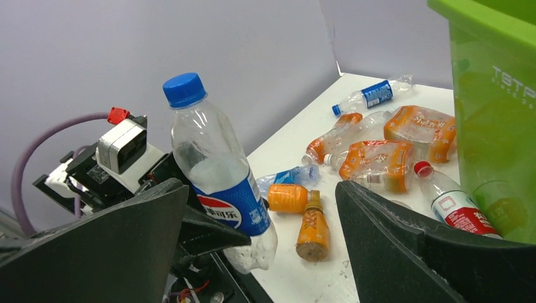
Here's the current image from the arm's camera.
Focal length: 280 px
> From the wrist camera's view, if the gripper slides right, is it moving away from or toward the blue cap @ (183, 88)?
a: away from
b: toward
a
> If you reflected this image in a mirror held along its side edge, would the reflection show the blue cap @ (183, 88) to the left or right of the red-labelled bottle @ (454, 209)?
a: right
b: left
a
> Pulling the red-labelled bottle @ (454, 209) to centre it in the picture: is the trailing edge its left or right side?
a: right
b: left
a
